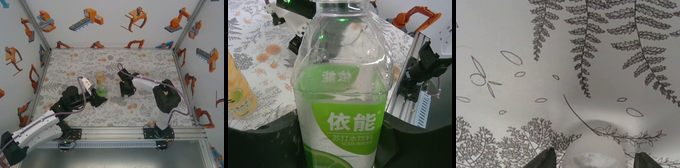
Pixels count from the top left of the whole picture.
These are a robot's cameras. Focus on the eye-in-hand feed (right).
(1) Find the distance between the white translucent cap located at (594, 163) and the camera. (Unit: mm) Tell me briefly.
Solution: The depth of the white translucent cap located at (594, 163) is 152mm.
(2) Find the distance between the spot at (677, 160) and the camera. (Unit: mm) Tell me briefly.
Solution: The depth of the spot at (677, 160) is 144mm.
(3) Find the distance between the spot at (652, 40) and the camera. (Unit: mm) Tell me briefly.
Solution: The depth of the spot at (652, 40) is 115mm.
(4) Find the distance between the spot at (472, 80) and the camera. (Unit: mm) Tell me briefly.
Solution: The depth of the spot at (472, 80) is 138mm.
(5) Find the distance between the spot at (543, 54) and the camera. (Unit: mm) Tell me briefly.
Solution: The depth of the spot at (543, 54) is 126mm.
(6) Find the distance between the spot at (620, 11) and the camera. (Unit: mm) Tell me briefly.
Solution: The depth of the spot at (620, 11) is 112mm.
